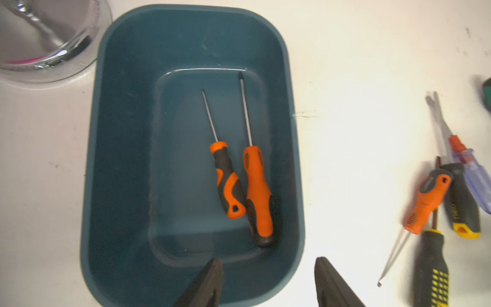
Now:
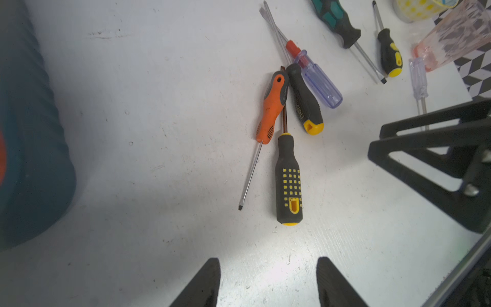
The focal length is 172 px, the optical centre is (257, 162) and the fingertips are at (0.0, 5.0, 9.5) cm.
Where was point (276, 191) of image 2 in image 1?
[414, 283]
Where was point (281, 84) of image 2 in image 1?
[446, 186]
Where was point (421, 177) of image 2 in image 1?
out of view
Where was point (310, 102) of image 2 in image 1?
[471, 208]
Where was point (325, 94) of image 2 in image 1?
[487, 200]
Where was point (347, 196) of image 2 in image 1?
out of view
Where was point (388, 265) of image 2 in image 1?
out of view
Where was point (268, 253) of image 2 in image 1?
out of view
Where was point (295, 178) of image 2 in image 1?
[445, 283]
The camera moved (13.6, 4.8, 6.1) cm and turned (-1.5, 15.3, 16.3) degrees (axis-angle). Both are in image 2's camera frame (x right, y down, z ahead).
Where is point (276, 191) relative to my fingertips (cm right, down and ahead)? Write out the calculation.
Match in image 1: (414, 283)
Lens distortion: small
With the camera's turn undone = (414, 283) rotated by (1.5, -15.3, -16.3) degrees = (364, 222)
Shift in x = 364 - 276 = 88 px
Pixels from centre = 364 - 257 = 107 px
Depth = (focal length * move right - pixels from centre * move ahead) / shift = (172 * 13.6 - 107 * 6.1) / 88 = (2339.2 - 652.7) / 88 = 1686.5 / 88 = 19.2 cm
Right of the camera = (x - centre x) * depth / focal length = (276 - 257) * 19.2 / 172 = 2.1 cm
Down from the camera = (y - centre y) * depth / focal length = (191 - 162) * 19.2 / 172 = 3.2 cm
Offset = (right, down, depth) - fingertips = (2.1, 3.2, 19.2) - (0.0, 5.0, 9.5) = (2.1, -1.8, 9.7) cm
Between the fingers? no
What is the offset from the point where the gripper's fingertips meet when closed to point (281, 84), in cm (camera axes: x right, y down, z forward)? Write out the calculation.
Match in image 1: (446, 186)
Lens distortion: small
With the camera's turn undone = (446, 186) rotated by (1.5, -15.3, -16.3) degrees = (365, 140)
Shift in x = 365 - 281 = 84 px
Pixels from centre = 365 - 257 = 108 px
Depth = (focal length * move right - pixels from centre * move ahead) / shift = (172 * 13.6 - 108 * 6.1) / 84 = (2339.2 - 658.8) / 84 = 1680.4 / 84 = 20.0 cm
Right of the camera ≈ 2.8 cm
Down from the camera ≈ -8.5 cm
Offset = (right, down, depth) - fingertips = (2.8, -8.5, 20.0) - (0.0, 5.0, 9.5) = (2.8, -13.5, 10.5) cm
Between the fingers? no
